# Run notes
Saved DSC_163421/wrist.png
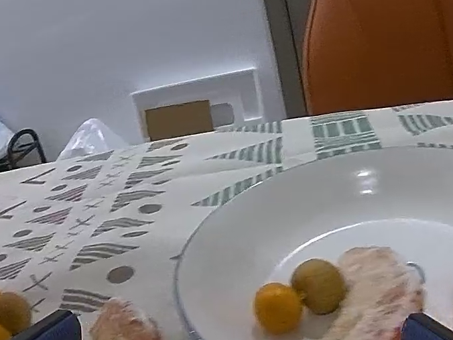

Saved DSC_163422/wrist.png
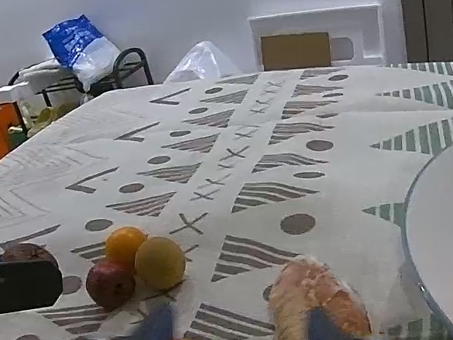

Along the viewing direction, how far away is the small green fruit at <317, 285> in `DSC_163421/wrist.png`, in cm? 23.2 cm
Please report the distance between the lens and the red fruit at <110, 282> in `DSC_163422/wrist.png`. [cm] 24.2 cm
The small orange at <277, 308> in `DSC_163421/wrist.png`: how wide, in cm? 2.3 cm
